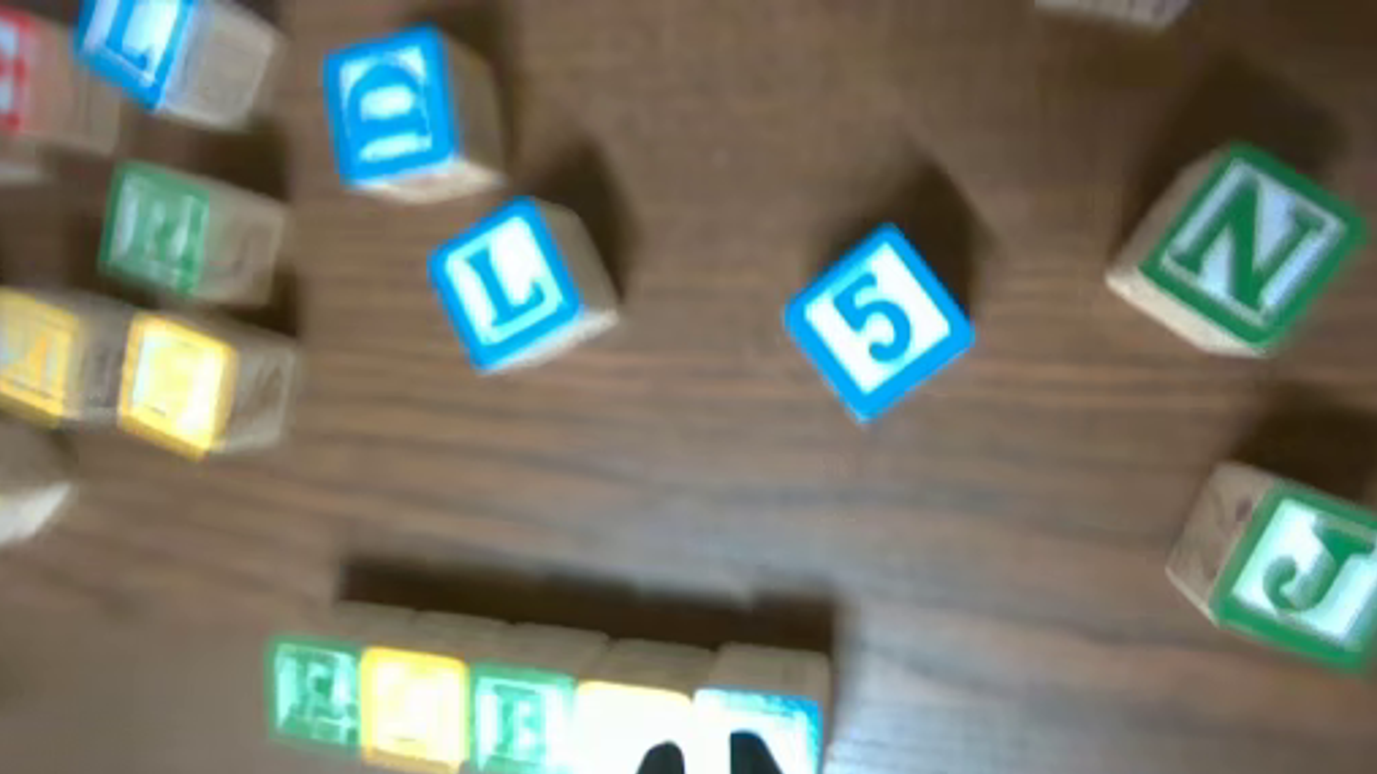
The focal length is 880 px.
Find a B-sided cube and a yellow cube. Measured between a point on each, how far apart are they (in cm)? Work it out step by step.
B-sided cube: pixel (1294, 566), depth: about 17.4 cm
Yellow cube: pixel (411, 680), depth: about 23.0 cm
Offset across the image: about 19.6 cm
Depth offset = 23.0 - 17.4 = 5.6 cm
Total distance = sqrt(offset across the image^2 + depth offset^2) = sqrt(19.6^2 + 5.6^2) = 20.4 cm
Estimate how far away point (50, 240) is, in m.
0.273
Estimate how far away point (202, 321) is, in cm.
24.2
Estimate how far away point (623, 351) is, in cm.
23.3
